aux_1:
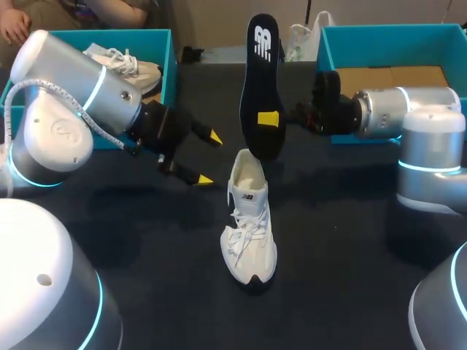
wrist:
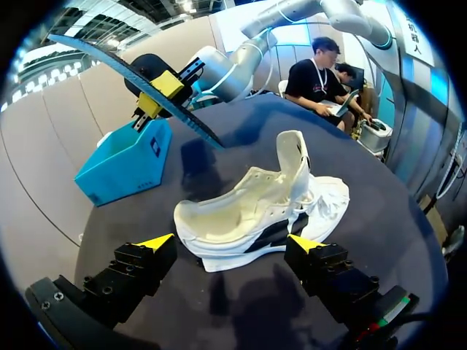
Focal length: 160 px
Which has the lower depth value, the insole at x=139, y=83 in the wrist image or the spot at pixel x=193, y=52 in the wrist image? The insole at x=139, y=83 in the wrist image.
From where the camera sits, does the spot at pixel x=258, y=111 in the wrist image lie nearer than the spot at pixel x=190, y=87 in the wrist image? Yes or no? No.
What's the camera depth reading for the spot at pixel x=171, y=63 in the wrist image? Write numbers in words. One hundred sixty-seven centimetres.
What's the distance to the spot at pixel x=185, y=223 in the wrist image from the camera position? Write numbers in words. Seventeen centimetres.
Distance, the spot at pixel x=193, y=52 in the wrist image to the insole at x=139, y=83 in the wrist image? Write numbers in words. Two hundred thirty-five centimetres.
